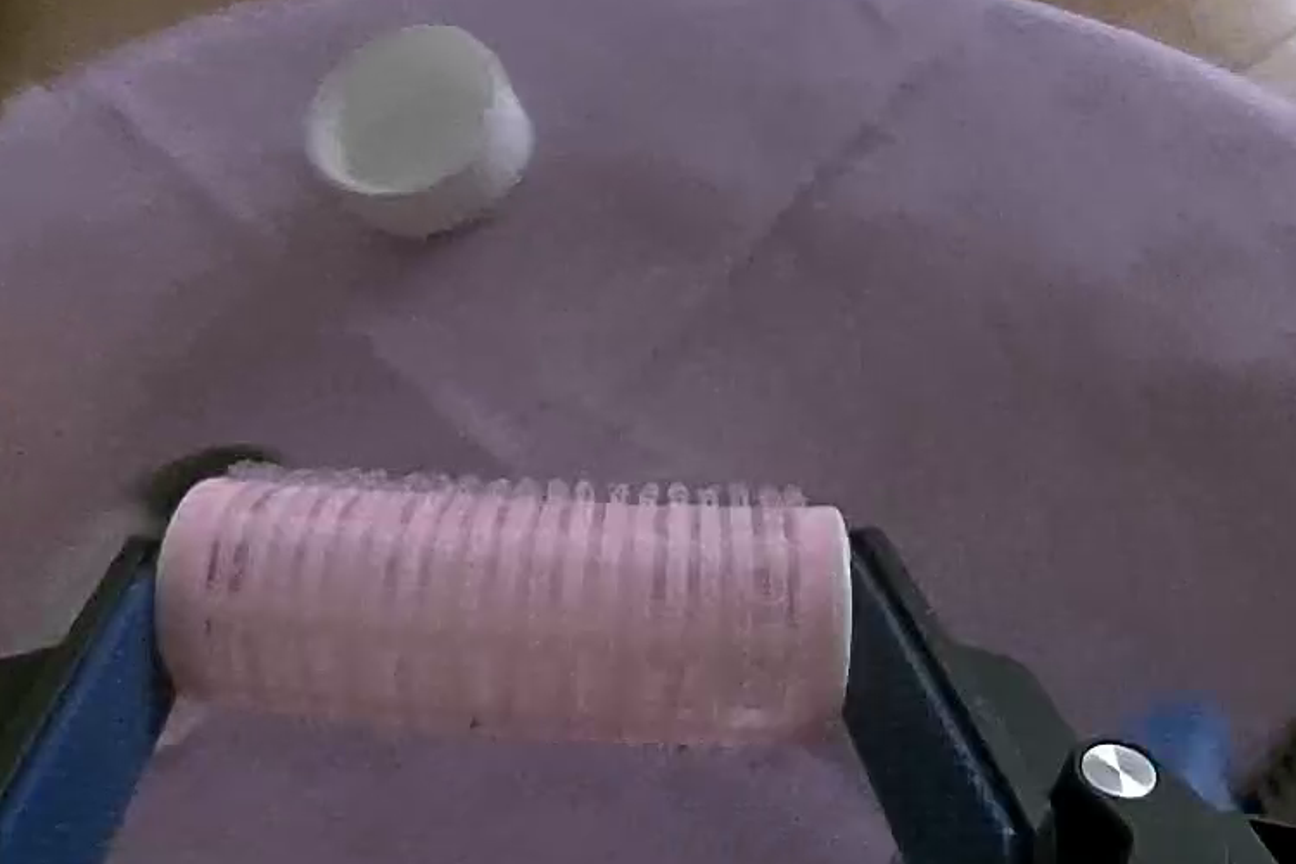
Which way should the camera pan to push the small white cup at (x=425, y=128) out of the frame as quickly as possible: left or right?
right
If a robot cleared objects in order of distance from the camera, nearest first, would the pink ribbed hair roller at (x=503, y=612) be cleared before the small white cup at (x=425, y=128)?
yes
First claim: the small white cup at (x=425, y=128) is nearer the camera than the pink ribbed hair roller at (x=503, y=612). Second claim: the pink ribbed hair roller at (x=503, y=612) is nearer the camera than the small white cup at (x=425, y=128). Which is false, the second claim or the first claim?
the first claim
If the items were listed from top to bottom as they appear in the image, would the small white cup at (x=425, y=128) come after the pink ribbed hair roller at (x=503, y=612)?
no
